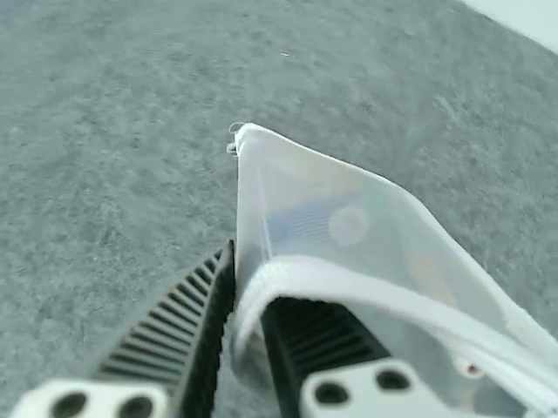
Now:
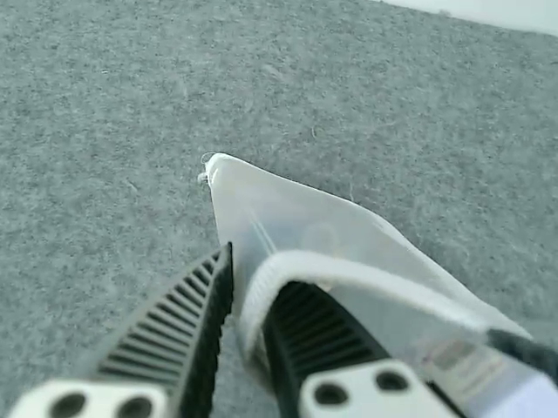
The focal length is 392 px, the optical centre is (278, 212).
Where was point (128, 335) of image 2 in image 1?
on the gripper
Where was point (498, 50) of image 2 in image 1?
out of view
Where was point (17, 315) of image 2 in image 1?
[142, 251]
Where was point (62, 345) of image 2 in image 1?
hidden
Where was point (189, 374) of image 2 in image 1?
on the gripper
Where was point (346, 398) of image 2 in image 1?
on the gripper
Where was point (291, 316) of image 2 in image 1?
on the gripper
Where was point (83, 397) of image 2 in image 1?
on the gripper
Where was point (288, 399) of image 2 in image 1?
on the gripper
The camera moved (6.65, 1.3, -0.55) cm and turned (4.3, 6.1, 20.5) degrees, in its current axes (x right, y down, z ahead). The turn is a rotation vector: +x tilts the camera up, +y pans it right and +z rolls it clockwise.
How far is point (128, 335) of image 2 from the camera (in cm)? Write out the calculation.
Same point in image 1: it moves with the camera, so can't triangulate
Estimated depth ≈ 9.1 cm
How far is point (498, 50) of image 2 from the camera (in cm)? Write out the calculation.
Same point in image 1: out of view, so can't triangulate
Estimated depth ≈ 38.2 cm
